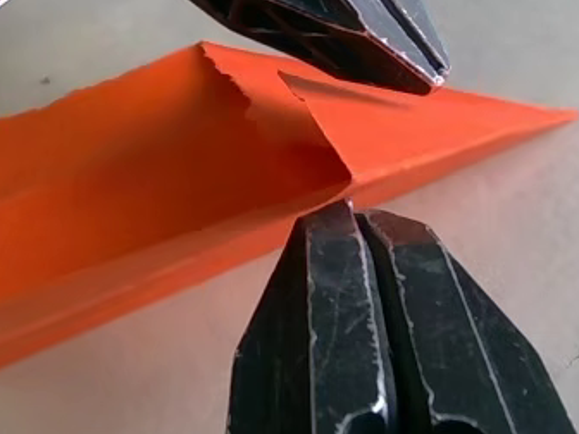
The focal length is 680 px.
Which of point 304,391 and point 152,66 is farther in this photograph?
point 152,66

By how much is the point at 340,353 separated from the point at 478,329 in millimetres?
15

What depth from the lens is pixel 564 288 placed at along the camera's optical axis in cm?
14.3

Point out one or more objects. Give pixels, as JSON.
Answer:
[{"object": "paper", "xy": [107, 202]}]

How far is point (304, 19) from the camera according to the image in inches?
4.63

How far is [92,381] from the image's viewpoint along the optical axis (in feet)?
0.471

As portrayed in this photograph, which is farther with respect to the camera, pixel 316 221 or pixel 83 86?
pixel 83 86

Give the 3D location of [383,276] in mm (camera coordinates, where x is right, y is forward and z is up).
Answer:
(11, 77, -7)

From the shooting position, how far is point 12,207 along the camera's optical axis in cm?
17.1

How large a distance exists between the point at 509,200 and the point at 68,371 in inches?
4.10

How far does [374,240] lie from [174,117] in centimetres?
10.6

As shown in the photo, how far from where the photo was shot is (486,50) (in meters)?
0.186

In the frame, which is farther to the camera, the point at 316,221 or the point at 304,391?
the point at 316,221

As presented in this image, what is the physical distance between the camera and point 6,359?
0.482 ft

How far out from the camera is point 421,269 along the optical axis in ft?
0.249

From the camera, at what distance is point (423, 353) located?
65 mm

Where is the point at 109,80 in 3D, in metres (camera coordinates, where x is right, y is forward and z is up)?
(-0.050, 0.187, 0.038)
